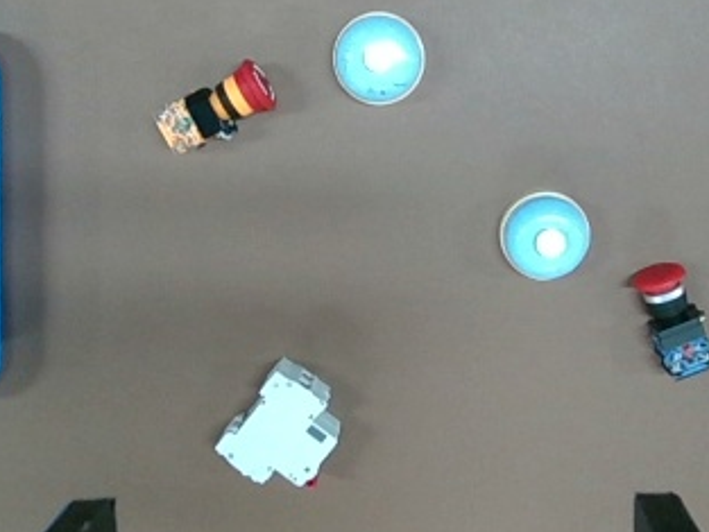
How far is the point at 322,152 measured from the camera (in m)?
0.628

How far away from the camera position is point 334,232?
0.639 meters

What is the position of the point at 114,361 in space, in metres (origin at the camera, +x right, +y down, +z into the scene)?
(-0.175, 0.069, 0.671)

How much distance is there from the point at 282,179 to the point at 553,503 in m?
0.318

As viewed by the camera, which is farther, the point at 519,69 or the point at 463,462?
the point at 463,462

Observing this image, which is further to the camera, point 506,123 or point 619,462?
point 619,462

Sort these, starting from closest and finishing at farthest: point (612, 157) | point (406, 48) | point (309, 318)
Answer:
1. point (406, 48)
2. point (612, 157)
3. point (309, 318)

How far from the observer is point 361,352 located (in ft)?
2.153

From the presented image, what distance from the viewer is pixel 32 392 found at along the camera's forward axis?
0.681 metres

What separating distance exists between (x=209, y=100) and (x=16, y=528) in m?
0.363

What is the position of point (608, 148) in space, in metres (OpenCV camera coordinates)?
(0.182, -0.084, 0.612)

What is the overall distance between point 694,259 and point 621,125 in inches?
4.43

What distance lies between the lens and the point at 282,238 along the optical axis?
0.643 m

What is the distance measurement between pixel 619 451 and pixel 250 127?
0.364 metres

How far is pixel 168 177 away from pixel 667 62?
365 mm

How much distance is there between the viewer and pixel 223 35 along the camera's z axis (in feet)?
2.021

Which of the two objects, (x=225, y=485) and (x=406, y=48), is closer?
(x=406, y=48)

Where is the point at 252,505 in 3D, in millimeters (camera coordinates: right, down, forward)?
(-75, 180, 687)

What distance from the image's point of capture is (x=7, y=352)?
0.676 meters

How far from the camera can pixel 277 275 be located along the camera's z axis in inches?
25.54

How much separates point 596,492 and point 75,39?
0.506 meters

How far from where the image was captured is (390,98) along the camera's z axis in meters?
0.591

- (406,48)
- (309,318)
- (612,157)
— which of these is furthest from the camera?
(309,318)
